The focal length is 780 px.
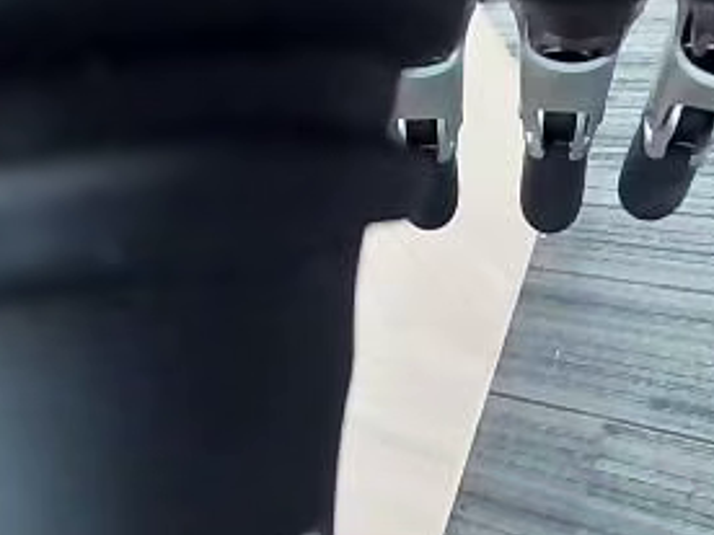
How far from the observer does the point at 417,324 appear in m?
0.576

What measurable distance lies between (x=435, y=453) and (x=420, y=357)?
0.317 feet

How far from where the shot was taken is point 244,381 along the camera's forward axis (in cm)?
4.9

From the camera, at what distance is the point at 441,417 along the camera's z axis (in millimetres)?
625

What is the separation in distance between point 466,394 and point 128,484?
626mm

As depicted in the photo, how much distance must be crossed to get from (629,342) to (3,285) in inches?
24.99

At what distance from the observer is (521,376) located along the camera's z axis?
672 mm

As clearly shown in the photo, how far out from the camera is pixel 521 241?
691 mm

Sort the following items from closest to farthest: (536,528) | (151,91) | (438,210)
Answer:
(151,91)
(438,210)
(536,528)

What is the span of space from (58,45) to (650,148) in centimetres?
13.9

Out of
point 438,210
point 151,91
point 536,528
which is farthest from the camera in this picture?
point 536,528

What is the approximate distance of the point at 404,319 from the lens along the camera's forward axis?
22.10 inches

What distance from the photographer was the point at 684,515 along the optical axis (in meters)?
0.546

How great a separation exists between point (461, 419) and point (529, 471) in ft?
0.239

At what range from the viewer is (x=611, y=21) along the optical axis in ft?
0.402

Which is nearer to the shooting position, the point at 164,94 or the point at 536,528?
the point at 164,94

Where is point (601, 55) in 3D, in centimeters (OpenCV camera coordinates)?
(4.2, -3.6, 13.8)

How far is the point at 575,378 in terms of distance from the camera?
64.3cm

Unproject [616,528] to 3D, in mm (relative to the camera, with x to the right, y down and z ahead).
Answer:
(204, 203, 571)

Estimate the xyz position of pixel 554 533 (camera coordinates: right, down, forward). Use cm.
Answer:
(16.1, 21.5, 59.7)

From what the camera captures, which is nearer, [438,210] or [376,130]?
[376,130]

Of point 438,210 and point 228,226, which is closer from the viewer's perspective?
point 228,226
